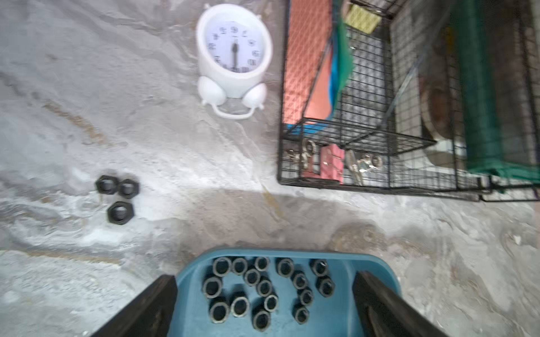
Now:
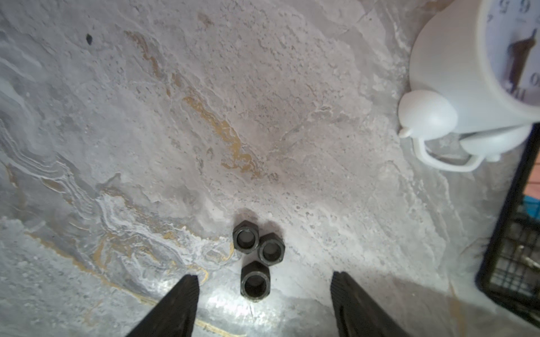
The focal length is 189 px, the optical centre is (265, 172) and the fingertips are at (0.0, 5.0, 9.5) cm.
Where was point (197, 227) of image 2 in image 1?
[69, 189]
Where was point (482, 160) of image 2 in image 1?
[254, 109]
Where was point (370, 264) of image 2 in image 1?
[206, 185]
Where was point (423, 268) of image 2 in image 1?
[242, 179]
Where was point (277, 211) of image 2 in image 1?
[131, 165]
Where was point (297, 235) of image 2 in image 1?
[150, 178]
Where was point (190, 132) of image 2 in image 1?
[52, 127]
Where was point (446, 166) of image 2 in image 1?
[235, 116]
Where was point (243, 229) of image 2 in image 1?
[103, 181]
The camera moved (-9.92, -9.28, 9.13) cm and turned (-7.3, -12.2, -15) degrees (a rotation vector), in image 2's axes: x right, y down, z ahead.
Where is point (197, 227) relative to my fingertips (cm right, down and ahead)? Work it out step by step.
In image 1: (69, 189)
Lens distortion: small
Without the rotation = (69, 189) rotated by (7.3, 12.2, 15) degrees = (141, 126)
Disparity in y = 126 − 227 = -101 px
Pixels from centre = 126 − 172 = -46 px
Depth = (focal length × move down − pixels from centre × move ahead) ÷ disparity = (189 × (-9.28) − (-46) × 9.13) ÷ (-101) = (-1753.92 − (-419.98)) ÷ (-101) = -1333.94 ÷ (-101) = 13.2 cm
Right of the camera ≈ -4.7 cm
Down from the camera ≈ 3.6 cm
From the fingertips = (right, down, depth) − fingertips = (-4.7, 3.6, 13.2) − (0.0, 5.0, 9.5) = (-4.7, -1.4, 3.7) cm
Between the fingers? no
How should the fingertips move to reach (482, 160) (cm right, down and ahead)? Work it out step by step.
In image 1: (254, 109)
Lens distortion: small
Without the rotation = (254, 109) rotated by (7.3, 12.2, 15) degrees = (316, 84)
Disparity in x = 316 − 482 = -166 px
Pixels from centre = 316 − 265 = 51 px
Depth = (focal length × move right − pixels from centre × move ahead) ÷ disparity = (189 × (-9.92) − 51 × 9.13) ÷ (-166) = (-1874.88 − 465.63) ÷ (-166) = -2340.51 ÷ (-166) = 14.1 cm
Right of the camera = (x − centre x) × depth ÷ focal length = (482 − 265) × 14.1 ÷ 189 = 16.2 cm
Down from the camera = (y − centre y) × depth ÷ focal length = (160 − 172) × 14.1 ÷ 189 = -0.9 cm
From the fingertips = (right, down, depth) − fingertips = (16.2, -0.9, 14.1) − (0.0, 5.0, 9.5) = (16.2, -5.9, 4.6) cm
Between the fingers? no
